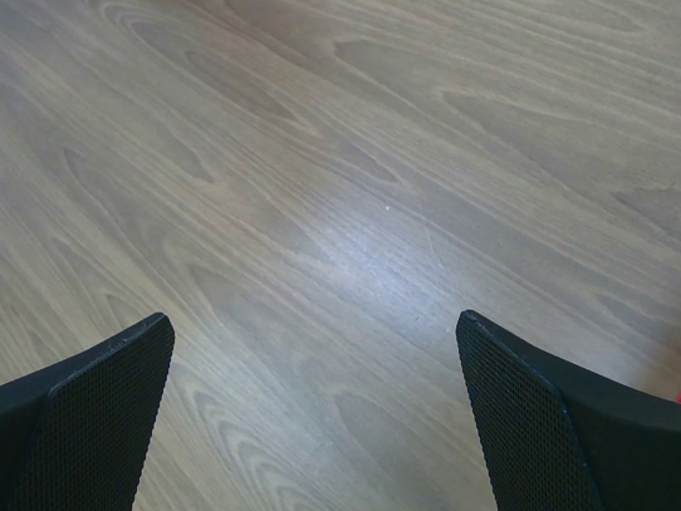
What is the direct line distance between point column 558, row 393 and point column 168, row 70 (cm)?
Roughly 47.5 cm.
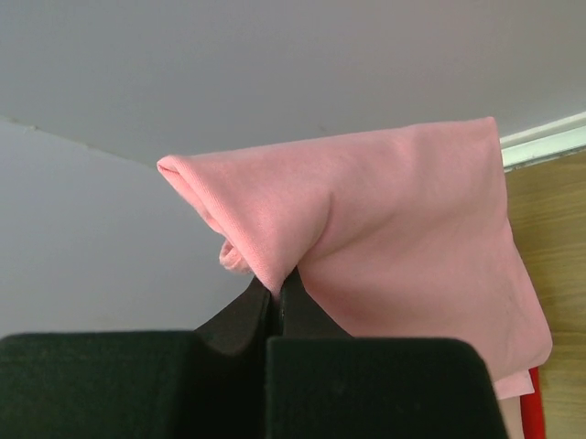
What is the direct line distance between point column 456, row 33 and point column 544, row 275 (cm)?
Roughly 22.0 cm.
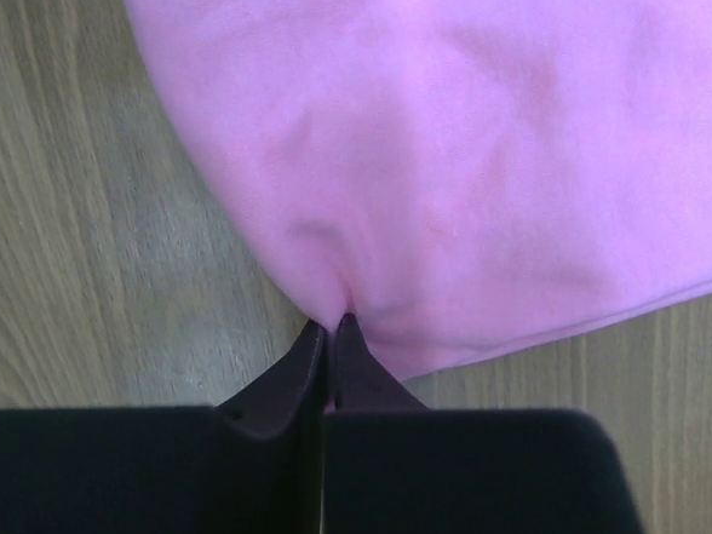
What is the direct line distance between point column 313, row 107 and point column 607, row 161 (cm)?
Roughly 8.6 cm.
